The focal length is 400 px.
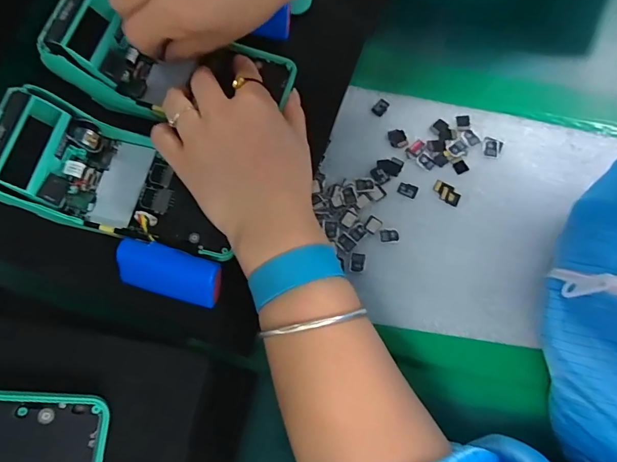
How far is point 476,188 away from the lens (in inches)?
12.95

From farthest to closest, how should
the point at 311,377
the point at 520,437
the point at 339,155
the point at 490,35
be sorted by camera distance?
the point at 490,35 > the point at 339,155 > the point at 520,437 > the point at 311,377

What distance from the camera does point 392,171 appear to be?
0.332 m

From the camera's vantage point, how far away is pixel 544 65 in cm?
38.1

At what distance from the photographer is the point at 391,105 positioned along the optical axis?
351mm

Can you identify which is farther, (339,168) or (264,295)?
(339,168)

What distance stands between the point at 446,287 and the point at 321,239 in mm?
115

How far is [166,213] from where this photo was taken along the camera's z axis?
0.285m

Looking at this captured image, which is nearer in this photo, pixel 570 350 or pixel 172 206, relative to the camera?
pixel 570 350

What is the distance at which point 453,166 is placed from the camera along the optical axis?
334 millimetres

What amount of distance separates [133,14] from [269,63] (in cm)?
10.1

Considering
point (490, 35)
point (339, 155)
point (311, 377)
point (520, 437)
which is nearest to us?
point (311, 377)

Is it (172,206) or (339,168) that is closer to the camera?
(172,206)

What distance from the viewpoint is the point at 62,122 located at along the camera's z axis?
26.4cm

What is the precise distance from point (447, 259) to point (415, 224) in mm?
35

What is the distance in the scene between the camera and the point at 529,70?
0.378 meters

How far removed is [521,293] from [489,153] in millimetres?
114

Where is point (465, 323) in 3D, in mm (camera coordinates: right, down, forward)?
(114, 67, 298)

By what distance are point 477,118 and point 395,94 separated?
71mm

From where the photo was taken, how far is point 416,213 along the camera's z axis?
323mm

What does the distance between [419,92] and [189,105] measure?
0.654ft

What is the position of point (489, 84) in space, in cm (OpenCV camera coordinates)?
(16.0, -13.0, 36.8)

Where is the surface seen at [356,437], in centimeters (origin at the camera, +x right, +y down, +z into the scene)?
(2.2, 9.6, 18.8)
